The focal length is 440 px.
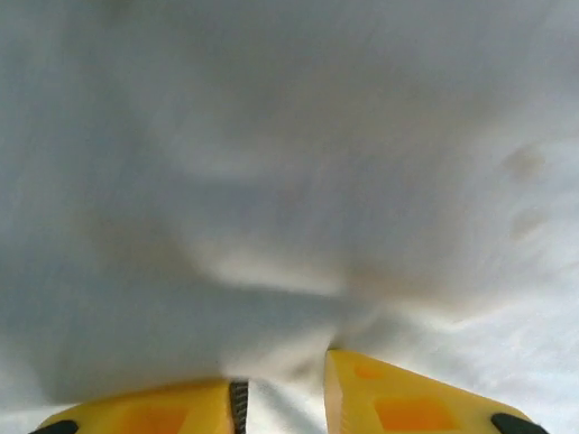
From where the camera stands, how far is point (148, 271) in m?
0.072

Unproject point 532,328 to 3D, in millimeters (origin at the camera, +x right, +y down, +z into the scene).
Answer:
(60, 27, 110)

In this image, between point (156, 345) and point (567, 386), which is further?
point (567, 386)

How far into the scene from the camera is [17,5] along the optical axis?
0.046 metres

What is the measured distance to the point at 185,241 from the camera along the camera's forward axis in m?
0.070

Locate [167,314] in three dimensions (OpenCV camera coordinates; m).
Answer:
(-0.021, 0.017, 0.076)

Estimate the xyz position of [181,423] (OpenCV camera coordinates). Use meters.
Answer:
(-0.017, 0.033, 0.070)

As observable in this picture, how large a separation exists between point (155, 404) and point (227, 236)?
0.030m

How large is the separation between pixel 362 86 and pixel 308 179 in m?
0.016

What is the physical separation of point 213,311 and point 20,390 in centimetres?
4.0

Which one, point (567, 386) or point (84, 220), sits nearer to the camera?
point (84, 220)

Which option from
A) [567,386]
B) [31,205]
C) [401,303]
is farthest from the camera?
[567,386]

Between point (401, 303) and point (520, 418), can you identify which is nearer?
point (520, 418)

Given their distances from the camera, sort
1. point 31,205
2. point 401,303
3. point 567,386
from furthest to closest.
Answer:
1. point 567,386
2. point 401,303
3. point 31,205

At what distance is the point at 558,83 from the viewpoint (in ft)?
0.225

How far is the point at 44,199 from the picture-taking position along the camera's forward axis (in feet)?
0.199

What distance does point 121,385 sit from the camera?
0.254 ft

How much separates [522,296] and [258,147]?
7.3 centimetres

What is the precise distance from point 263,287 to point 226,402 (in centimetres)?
2.0

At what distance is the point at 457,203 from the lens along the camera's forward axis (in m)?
0.079

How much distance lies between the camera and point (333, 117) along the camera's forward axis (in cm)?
6.3

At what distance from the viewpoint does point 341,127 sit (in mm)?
64

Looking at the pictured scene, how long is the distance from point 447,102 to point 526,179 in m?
0.025
